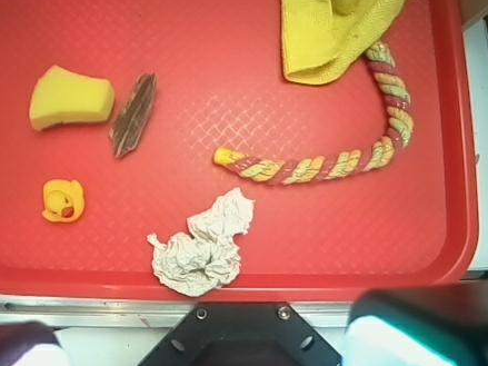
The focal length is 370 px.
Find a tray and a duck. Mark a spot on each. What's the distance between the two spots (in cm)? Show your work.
Tray: at (208, 57), depth ≈ 29.6 cm
Duck: at (65, 200), depth ≈ 27.4 cm
Gap across the image ≈ 15.8 cm
Depth gap = 29.6 − 27.4 = 2.2 cm
Straight-line distance = √(gap across the image² + depth gap²) = √(15.8² + 2.2²) = 16.0 cm
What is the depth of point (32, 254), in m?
0.282
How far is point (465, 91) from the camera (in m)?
0.286
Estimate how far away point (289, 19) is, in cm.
29.4
